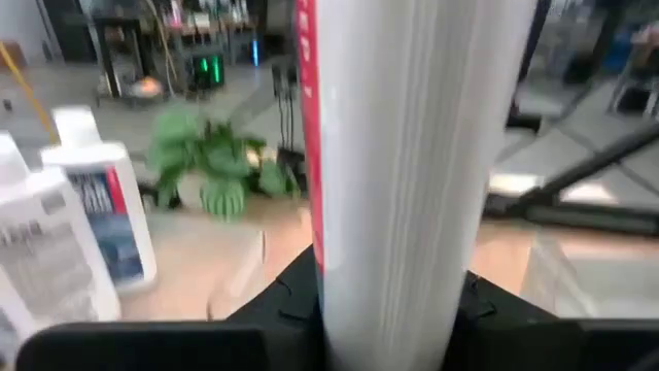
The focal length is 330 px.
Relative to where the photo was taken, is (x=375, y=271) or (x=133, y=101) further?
(x=133, y=101)

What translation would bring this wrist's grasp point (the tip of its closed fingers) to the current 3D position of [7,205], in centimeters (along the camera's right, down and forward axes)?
(-22.3, -0.8, 10.7)

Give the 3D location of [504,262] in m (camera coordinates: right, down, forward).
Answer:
(0.219, 0.094, 0.422)

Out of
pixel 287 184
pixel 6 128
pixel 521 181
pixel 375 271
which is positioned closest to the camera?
pixel 375 271

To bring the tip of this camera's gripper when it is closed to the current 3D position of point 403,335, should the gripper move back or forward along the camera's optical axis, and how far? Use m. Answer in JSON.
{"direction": "back", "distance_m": 0.050}

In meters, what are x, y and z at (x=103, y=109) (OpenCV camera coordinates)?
(-2.447, -0.844, 3.531)

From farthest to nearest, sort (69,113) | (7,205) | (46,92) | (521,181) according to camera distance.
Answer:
1. (46,92)
2. (521,181)
3. (69,113)
4. (7,205)

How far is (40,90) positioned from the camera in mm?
3758

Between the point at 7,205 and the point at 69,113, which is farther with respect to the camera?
the point at 69,113

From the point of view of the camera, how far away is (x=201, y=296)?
34.7cm

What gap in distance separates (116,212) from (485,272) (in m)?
0.404

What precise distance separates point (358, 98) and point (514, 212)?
0.527 meters

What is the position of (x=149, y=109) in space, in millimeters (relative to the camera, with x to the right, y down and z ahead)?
(-1990, -861, 3612)

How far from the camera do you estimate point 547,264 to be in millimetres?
295

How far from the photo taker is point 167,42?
373.4cm

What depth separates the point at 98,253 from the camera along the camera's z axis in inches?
11.04

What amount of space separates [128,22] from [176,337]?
174.35 inches

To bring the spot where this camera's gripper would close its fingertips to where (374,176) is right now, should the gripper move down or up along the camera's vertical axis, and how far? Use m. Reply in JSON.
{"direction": "up", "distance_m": 0.021}

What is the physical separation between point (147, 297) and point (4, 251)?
0.140 m

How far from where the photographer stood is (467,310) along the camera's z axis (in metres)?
0.062

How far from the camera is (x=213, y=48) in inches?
161.71

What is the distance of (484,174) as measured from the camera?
0.163 feet

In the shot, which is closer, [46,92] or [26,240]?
[26,240]

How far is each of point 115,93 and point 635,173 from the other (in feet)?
16.328

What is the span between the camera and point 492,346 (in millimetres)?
53

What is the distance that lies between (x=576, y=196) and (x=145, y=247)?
2.123ft

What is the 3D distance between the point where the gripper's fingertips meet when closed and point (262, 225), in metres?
0.373
